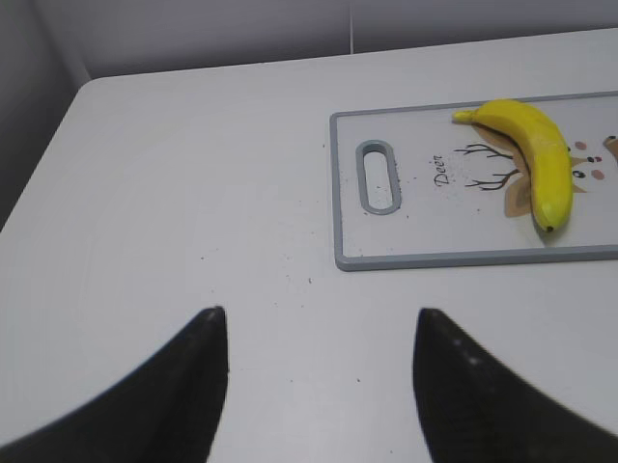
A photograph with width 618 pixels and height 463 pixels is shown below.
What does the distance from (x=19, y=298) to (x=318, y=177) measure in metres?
0.31

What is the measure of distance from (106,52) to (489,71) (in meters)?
0.54

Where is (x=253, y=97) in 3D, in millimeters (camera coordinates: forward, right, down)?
(621, -77, -156)

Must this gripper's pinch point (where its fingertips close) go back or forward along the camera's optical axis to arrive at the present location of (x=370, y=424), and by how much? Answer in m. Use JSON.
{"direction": "forward", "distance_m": 0.214}

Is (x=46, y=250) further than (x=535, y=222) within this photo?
Yes

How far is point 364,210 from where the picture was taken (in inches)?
18.34

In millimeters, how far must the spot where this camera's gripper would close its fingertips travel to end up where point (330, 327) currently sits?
274

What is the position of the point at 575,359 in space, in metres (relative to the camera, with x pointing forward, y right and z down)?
(0.352, 0.194, 0.104)

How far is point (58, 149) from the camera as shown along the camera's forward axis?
58.3 cm

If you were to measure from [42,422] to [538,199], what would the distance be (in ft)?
1.44

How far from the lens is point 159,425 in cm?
7.2

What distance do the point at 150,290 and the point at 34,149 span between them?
364 millimetres

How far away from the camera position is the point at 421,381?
112mm

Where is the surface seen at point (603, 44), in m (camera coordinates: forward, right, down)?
(0.624, 0.380, -0.226)

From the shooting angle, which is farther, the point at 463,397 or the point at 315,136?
the point at 315,136

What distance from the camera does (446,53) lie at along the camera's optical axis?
2.116ft

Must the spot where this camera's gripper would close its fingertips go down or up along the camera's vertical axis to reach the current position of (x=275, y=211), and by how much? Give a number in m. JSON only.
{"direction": "up", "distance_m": 0.038}

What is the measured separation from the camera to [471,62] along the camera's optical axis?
62.7cm

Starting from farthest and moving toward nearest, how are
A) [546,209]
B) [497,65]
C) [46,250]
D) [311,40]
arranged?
[311,40], [497,65], [46,250], [546,209]

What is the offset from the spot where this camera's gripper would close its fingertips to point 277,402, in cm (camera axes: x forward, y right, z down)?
(23.1, -2.8, 10.4)

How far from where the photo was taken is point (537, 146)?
45.7 centimetres

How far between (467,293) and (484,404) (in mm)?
336

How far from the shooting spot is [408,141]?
0.53 meters

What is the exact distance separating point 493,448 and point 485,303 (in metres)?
0.34

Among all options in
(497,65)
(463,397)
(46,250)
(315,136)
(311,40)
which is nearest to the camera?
(463,397)

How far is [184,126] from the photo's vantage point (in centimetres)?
59.3

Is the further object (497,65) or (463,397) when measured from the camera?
(497,65)
